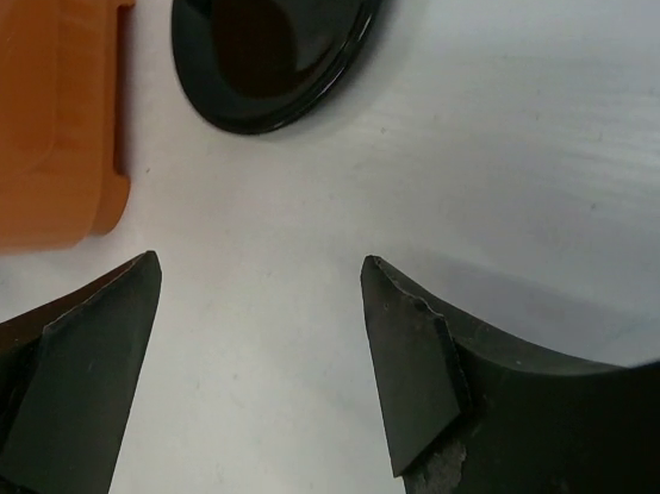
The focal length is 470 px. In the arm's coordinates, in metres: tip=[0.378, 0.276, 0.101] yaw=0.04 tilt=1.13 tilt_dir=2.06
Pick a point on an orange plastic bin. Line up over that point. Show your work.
Orange plastic bin: at (10, 5)
Spot straight below the gripper: (388, 261)
Offset right in the image ≈ -0.190 m
Offset up in the image ≈ 0.147 m
Image right, in the arm's axes = (cos(yaw), sin(yaw)) = (cos(0.04), sin(0.04)) = (0.999, 0.040)
Image up, in the arm's axes = (-sin(yaw), cos(yaw)) = (-0.040, 0.999)
Move = offset right × image right + offset up × image up = -0.190 × (0.999, 0.040) + 0.147 × (-0.040, 0.999) = (-0.196, 0.139) m
Goal = tip + move = (0.378, 0.276) + (-0.196, 0.139) = (0.182, 0.415) m
Distance to move = √((-0.196)² + 0.139²) = 0.240 m
Lined up before the move (within 0.02 m)? 0.240 ≥ 0.02, so no
